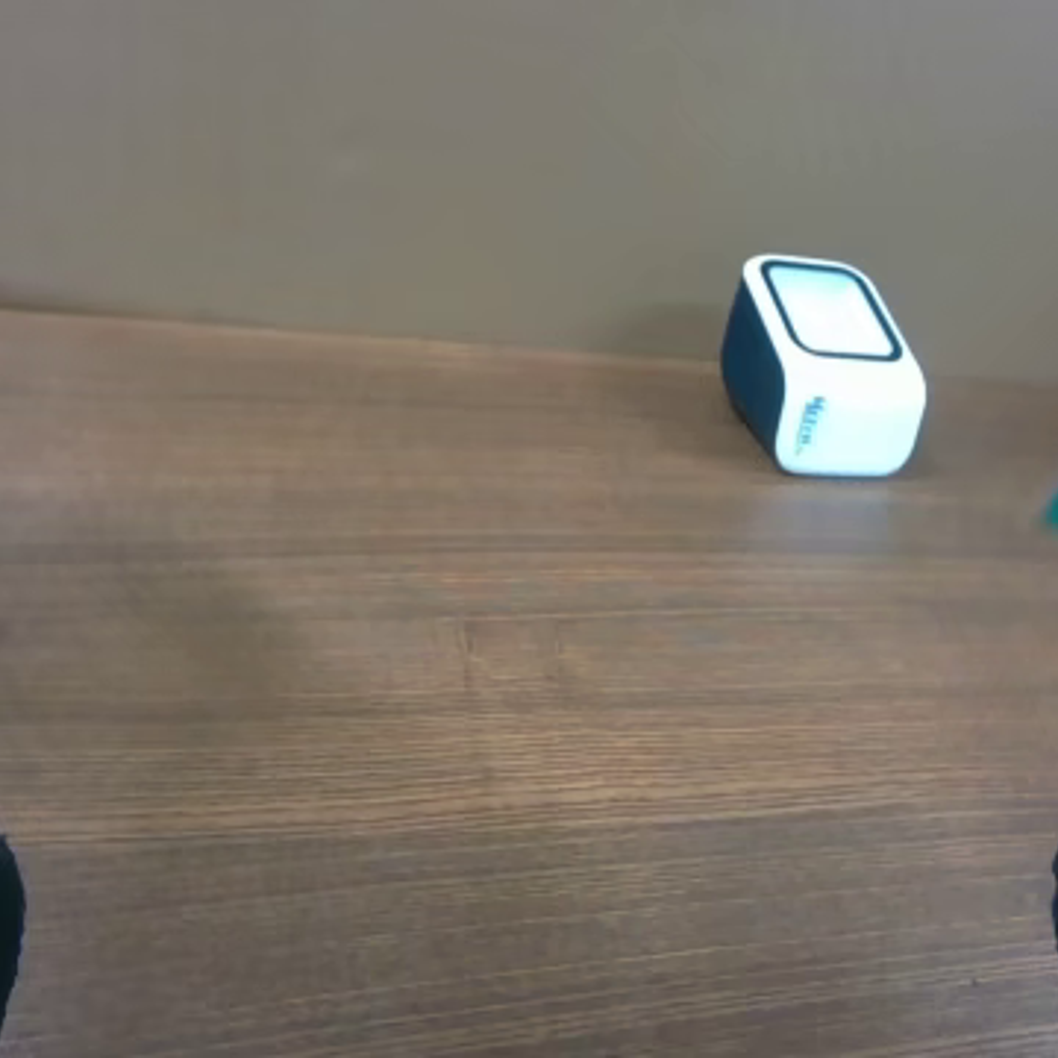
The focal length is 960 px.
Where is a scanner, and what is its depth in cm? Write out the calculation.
Pixel: (824, 365)
Opposite edges: (721, 365), (918, 365)
Size in the image = 918 − 721 = 197 px
Physical size ≈ 11.3 cm
Depth = focal length × physical size ÷ size in the image = 960 × 11.3 ÷ 197 = 55.1 cm
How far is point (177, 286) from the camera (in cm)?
56.4
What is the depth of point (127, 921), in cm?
25.3
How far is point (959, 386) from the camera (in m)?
0.686
